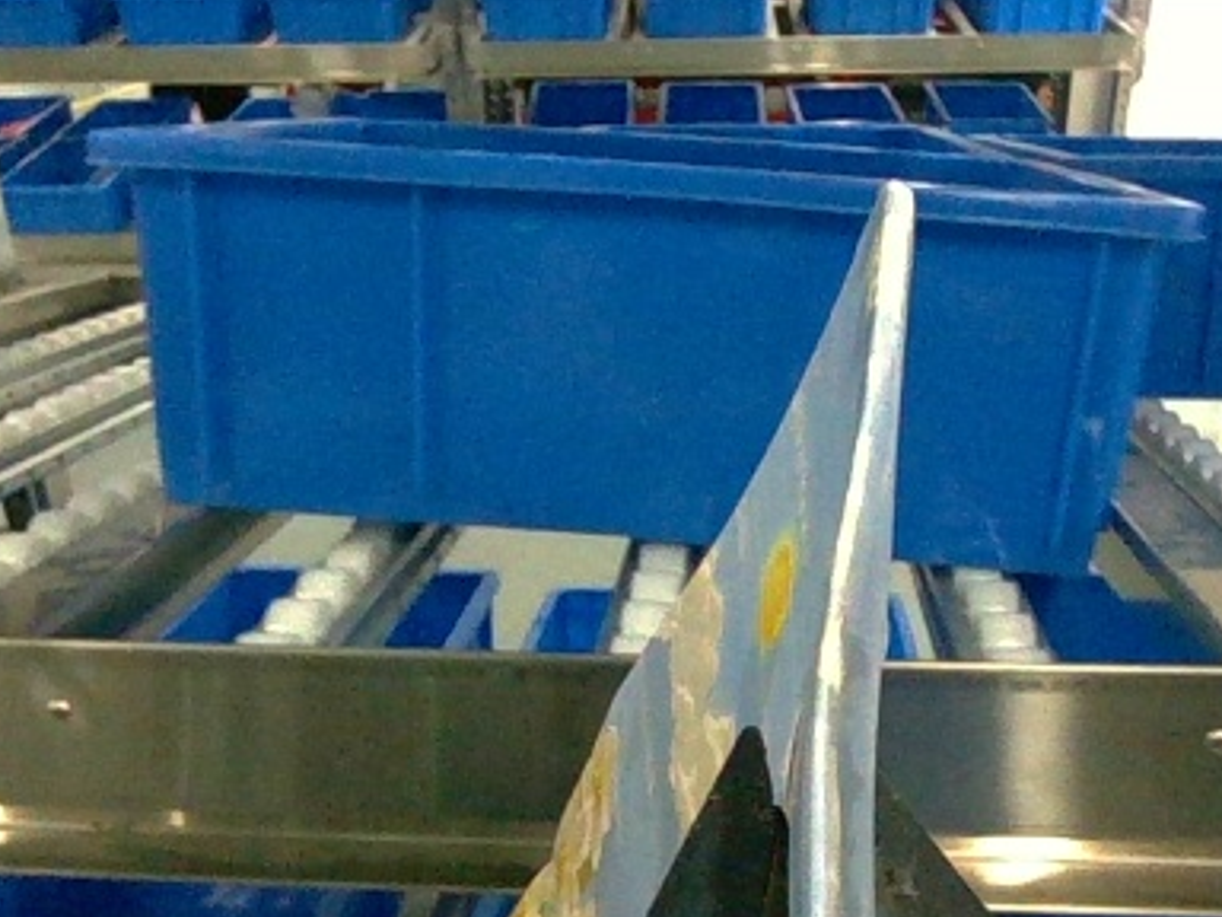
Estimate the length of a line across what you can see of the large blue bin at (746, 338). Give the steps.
Real size ~ 43.6 cm
Edge pixels: (149, 290), (1139, 370)
Size in pixels = sqrt((1139 - 149)**2 + (370 - 290)**2) = 993 px
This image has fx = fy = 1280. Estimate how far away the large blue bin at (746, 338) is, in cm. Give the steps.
Depth = focal length * real size / size in pixels = 1280 * 43.6 / 993 = 56.2 cm
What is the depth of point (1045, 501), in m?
0.567
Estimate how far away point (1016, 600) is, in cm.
56.1
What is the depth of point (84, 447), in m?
0.951
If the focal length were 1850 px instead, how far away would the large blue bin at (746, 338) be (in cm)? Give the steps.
Depth = focal length * real size / size in pixels = 1850 * 43.6 / 993 = 81.2 cm
